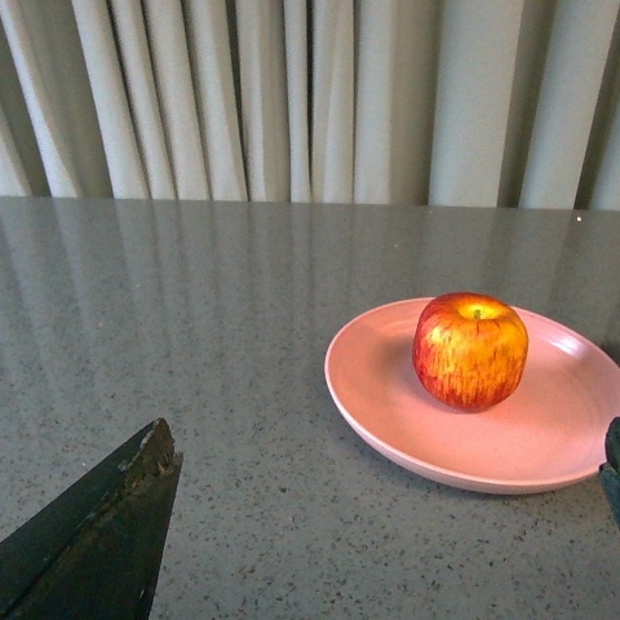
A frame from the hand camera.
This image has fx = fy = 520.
Wrist image vertical direction from the tool axis for the plate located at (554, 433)	Down
measured fingertip distance to the apple	0.211 m
left or right from the jaws to the plate	Right
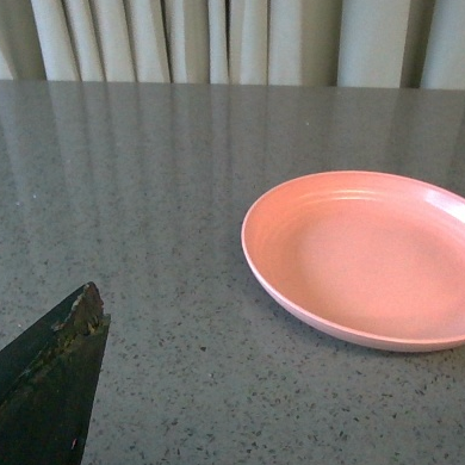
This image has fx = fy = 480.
measured fingertip distance to the plate located at (384, 254)	0.274 m
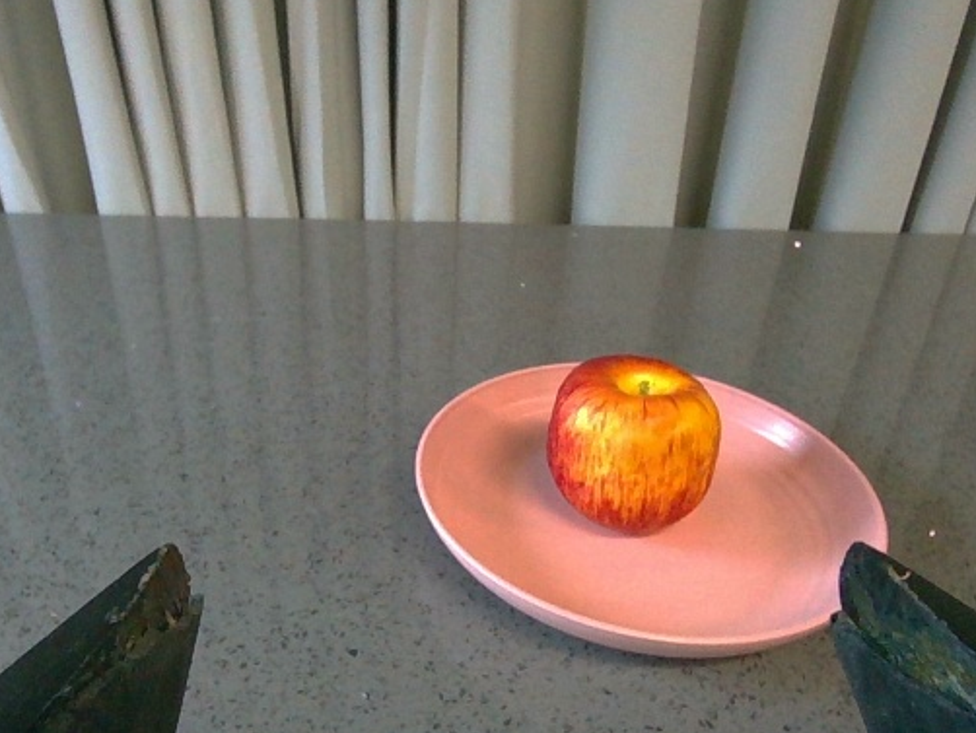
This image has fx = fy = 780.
measured fingertip distance to the apple	0.211 m
